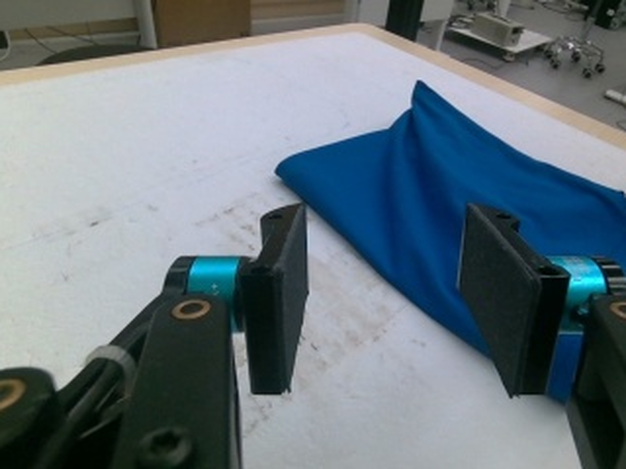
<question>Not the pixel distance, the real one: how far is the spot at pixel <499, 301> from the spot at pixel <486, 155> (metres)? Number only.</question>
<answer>0.274</answer>
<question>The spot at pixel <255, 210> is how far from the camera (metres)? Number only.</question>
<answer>0.276</answer>
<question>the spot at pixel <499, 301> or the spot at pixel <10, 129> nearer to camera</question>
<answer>spot at pixel <499, 301></answer>
